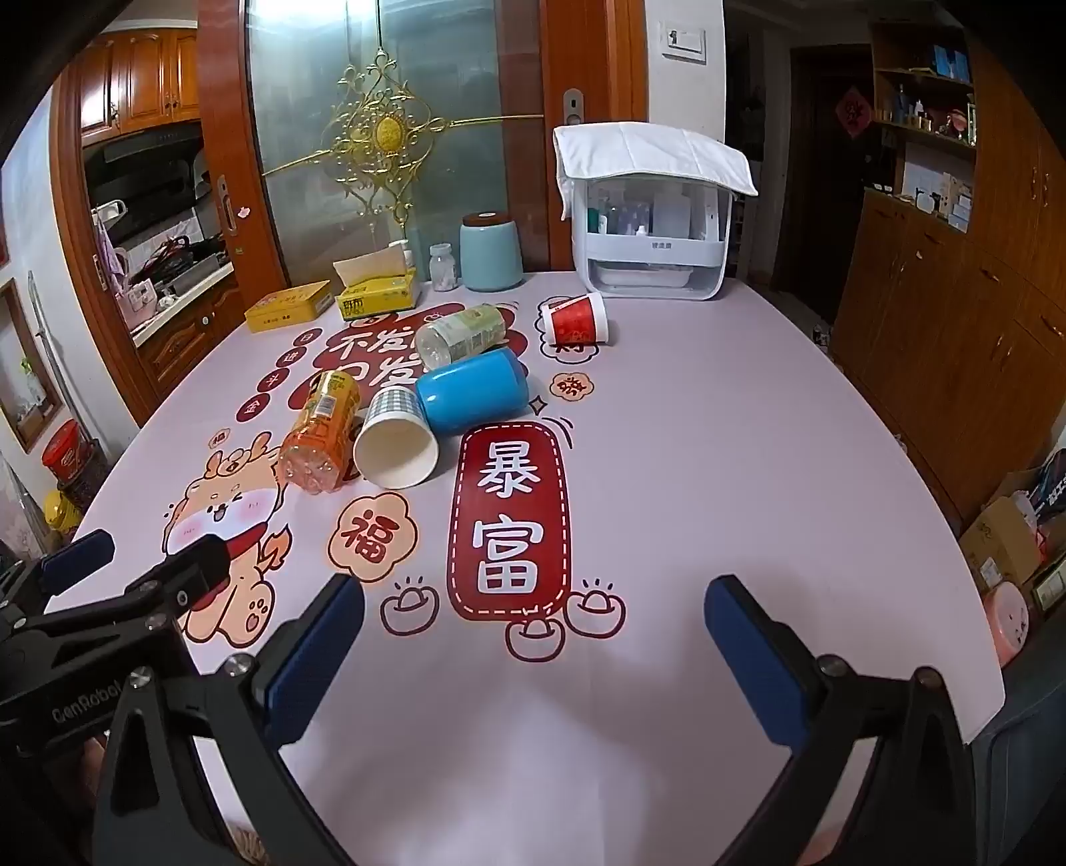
The red paper cup near (579, 320): how wide?
A: 7.7 centimetres
B: 4.4 centimetres
-> A: 7.7 centimetres
What's the distance from my viewpoint to the orange juice bottle?
A: 53.3 centimetres
B: 19.0 centimetres
C: 31.8 centimetres
-> C: 31.8 centimetres
What's the distance from my viewpoint to the blue plastic cup near (479, 389)?
A: 21.6 centimetres
B: 37.6 centimetres
-> B: 37.6 centimetres
